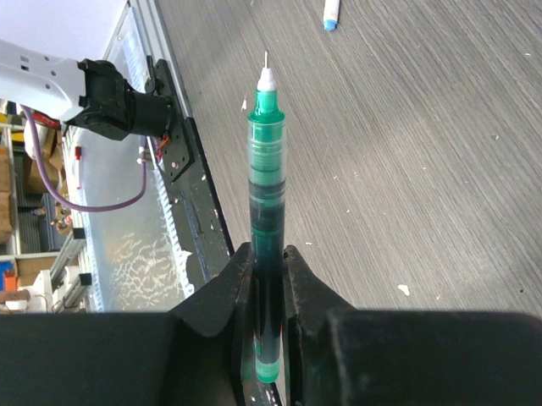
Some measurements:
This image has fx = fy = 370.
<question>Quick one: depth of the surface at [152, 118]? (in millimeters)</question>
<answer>About 534 millimeters</answer>
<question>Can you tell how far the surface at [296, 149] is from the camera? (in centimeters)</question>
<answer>About 38.1 centimeters</answer>
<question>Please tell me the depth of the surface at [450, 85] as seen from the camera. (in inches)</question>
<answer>About 10.6 inches</answer>
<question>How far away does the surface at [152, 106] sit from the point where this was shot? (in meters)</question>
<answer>About 0.532 meters</answer>
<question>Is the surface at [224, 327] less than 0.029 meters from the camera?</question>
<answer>No</answer>
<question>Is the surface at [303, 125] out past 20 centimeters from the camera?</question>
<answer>Yes</answer>
